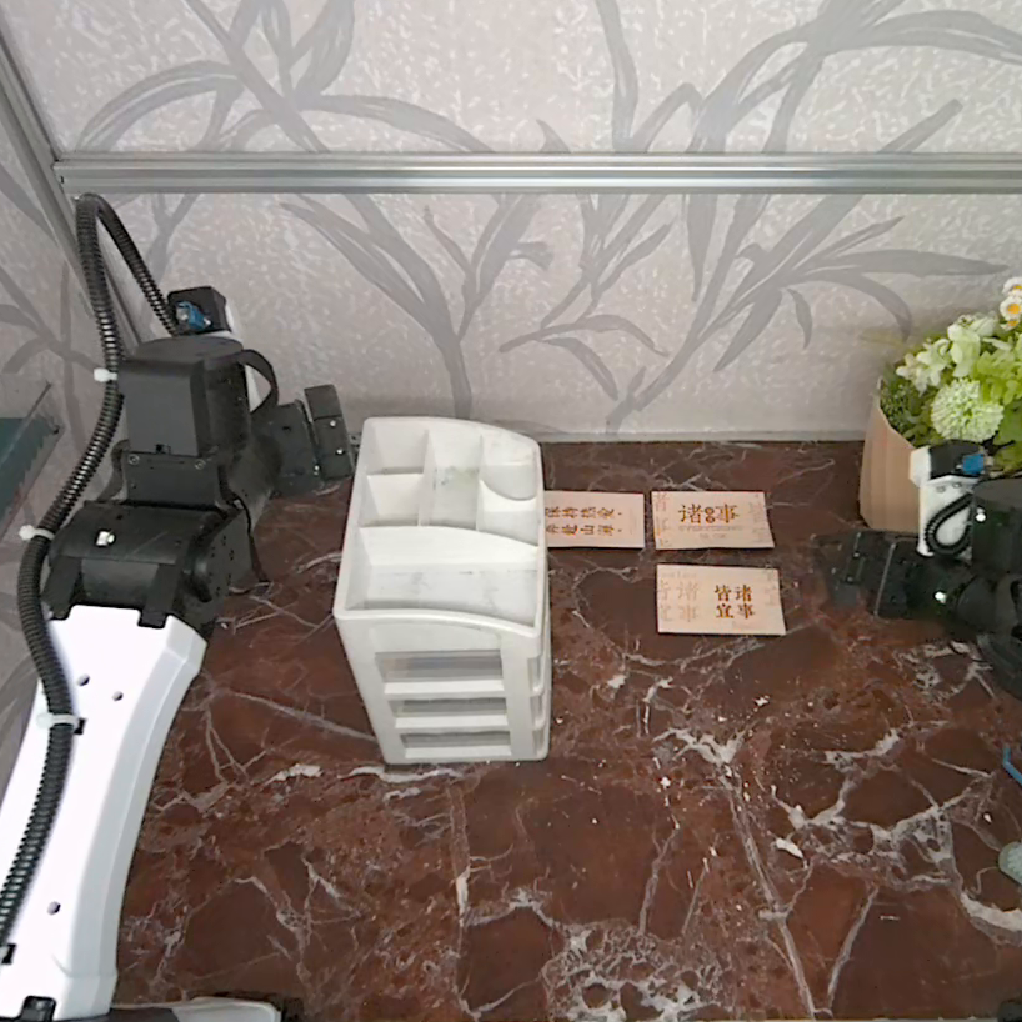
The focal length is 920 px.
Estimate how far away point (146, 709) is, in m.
0.449
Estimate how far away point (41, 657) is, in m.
0.441
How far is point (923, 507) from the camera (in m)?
0.730
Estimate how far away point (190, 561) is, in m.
0.471
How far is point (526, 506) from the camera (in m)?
0.888
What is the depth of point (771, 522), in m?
1.141
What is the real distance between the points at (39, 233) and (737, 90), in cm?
74.2
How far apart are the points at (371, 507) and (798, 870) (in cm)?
53.4
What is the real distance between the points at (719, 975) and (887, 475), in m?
0.552
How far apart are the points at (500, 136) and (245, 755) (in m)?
0.692
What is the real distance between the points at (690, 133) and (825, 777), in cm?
67.8
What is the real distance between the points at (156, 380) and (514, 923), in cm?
59.1
